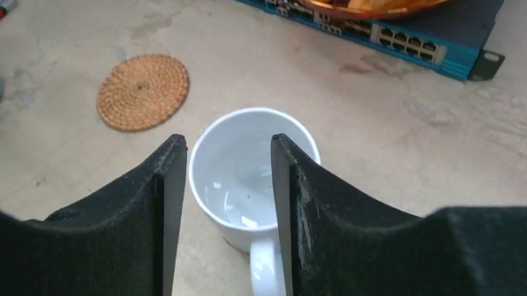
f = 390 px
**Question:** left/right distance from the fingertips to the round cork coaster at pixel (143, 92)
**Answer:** 97 mm to the left.

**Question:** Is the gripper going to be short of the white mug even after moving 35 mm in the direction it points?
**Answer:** Yes.

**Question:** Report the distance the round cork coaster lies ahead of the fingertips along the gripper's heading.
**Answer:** About 194 mm.

